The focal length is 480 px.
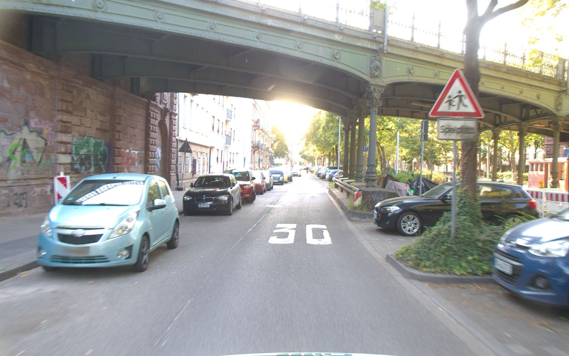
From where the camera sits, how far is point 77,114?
16220 mm

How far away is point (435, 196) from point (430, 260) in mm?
5517

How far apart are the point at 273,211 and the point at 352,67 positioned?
6.14 metres

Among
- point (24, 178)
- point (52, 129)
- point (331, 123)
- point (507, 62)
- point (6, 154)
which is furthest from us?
point (331, 123)

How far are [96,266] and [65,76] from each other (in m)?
10.1

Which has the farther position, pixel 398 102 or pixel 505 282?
pixel 398 102

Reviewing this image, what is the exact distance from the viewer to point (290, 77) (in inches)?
787

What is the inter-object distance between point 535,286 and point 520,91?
2091cm

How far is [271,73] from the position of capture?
19456 mm

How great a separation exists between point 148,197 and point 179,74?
44.6 ft

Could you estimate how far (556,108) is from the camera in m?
25.6

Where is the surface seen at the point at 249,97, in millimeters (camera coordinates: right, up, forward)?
(-2232, 4094, 26604)

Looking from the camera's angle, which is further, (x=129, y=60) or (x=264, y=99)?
(x=264, y=99)

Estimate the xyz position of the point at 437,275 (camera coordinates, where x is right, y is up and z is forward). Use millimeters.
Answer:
(2159, -1384, 6944)

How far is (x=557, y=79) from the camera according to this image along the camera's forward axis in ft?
83.4

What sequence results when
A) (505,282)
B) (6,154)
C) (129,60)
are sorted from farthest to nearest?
(129,60) > (6,154) > (505,282)

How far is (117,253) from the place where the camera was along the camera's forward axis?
23.5 ft

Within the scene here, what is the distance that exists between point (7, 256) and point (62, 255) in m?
2.02

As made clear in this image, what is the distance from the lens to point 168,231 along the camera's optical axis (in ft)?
30.8

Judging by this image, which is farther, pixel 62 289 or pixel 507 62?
pixel 507 62

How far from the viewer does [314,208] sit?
20252 millimetres

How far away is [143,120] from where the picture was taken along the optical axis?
22.7m

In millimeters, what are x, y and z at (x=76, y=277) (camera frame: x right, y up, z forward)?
(-3241, -1477, 7277)
